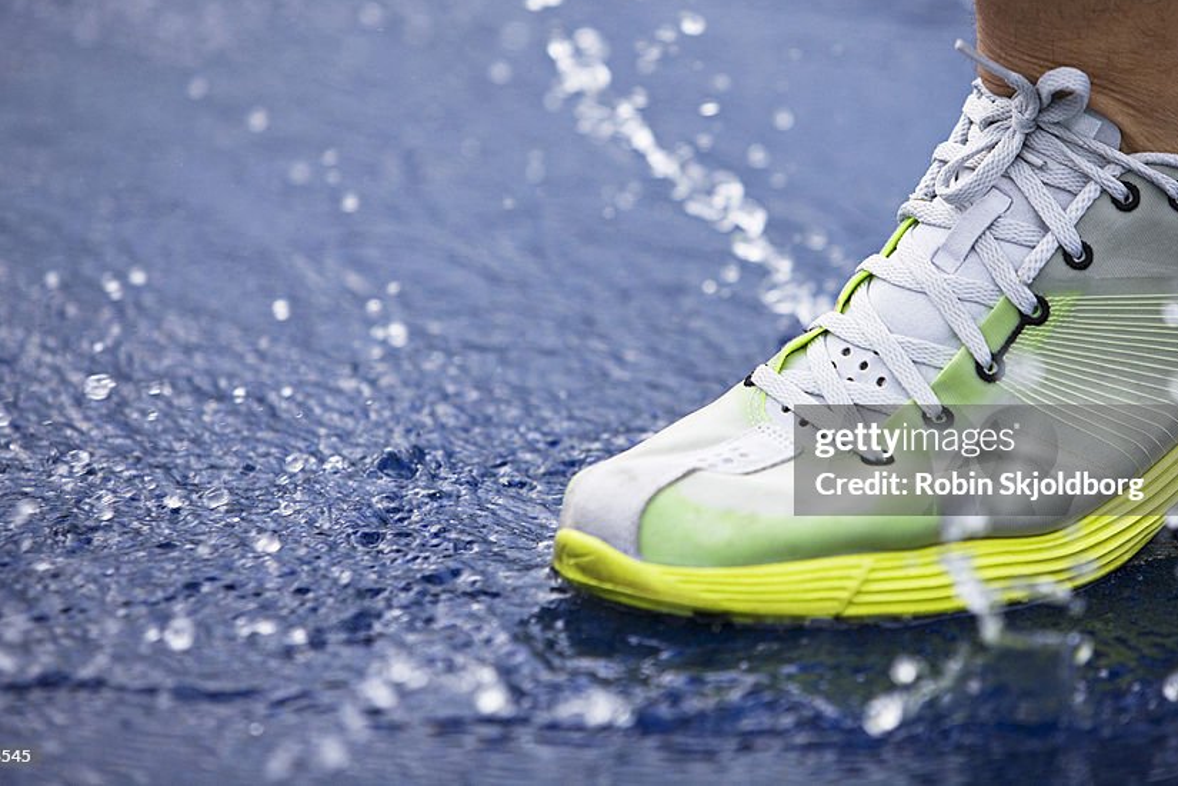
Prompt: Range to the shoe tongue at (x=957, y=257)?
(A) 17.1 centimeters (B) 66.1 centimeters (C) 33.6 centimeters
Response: (B) 66.1 centimeters

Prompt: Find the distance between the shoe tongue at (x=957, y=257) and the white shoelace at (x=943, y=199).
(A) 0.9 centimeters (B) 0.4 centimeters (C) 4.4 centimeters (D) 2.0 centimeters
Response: (D) 2.0 centimeters

